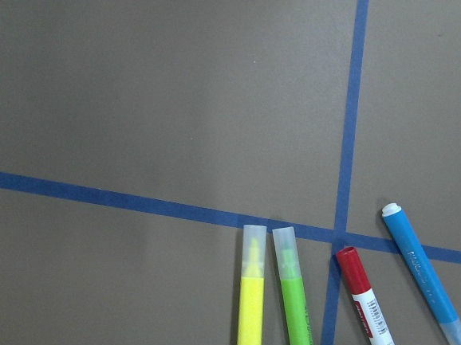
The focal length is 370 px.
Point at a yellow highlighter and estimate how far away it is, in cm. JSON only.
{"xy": [254, 234], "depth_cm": 25.7}
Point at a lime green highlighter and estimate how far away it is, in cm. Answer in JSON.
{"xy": [291, 282], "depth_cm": 25.2}
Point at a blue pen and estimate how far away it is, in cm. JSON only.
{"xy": [394, 217], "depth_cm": 27.6}
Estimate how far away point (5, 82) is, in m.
0.239
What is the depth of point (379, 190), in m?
0.288
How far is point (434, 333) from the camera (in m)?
0.285
